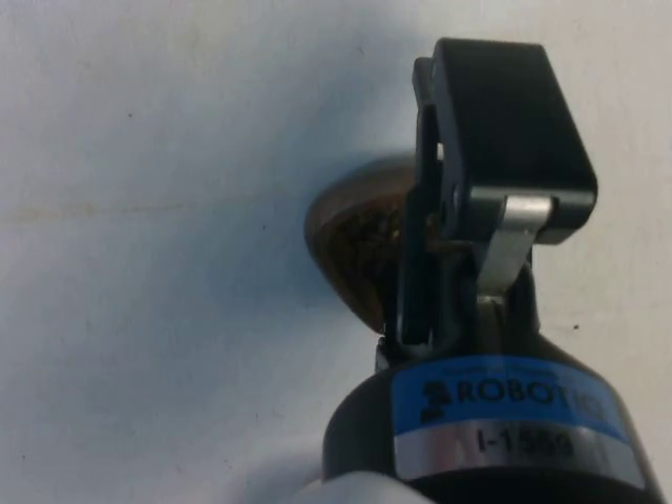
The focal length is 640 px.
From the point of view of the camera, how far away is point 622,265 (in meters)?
0.316

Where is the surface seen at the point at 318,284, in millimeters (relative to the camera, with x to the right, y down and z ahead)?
(-9, 10, 303)

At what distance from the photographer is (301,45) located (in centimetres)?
23.5

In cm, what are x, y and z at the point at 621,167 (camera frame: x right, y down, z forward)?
(12.3, -4.2, 28.1)

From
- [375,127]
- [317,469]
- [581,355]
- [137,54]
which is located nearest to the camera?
[137,54]

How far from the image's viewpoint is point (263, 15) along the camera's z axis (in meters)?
0.227

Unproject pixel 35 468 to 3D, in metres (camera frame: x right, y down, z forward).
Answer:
(-0.172, 0.116, 0.366)

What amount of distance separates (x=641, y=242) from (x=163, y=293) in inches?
8.96

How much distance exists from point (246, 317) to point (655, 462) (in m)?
0.301

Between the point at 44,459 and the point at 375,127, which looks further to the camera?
the point at 44,459

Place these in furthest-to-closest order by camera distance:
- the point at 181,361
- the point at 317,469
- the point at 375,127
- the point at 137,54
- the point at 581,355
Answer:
the point at 317,469
the point at 581,355
the point at 181,361
the point at 375,127
the point at 137,54

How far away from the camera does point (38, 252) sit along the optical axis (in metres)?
0.277

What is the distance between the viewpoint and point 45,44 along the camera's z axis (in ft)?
0.739

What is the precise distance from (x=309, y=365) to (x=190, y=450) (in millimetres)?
94

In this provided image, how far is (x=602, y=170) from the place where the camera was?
0.281 m

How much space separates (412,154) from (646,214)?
11.9 centimetres

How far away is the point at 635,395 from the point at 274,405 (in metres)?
0.213

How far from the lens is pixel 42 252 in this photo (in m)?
0.277

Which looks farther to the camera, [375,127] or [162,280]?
[162,280]

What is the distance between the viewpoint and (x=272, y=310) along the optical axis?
0.311 meters

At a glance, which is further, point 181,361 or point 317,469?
point 317,469

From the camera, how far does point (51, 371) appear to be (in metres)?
0.321

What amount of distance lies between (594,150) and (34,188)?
23.2 cm
